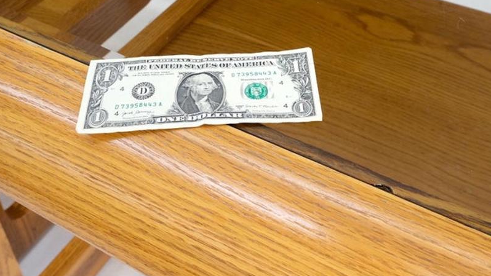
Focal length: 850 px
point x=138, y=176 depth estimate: 0.503 m
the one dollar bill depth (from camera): 0.549 m
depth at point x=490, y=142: 0.632 m
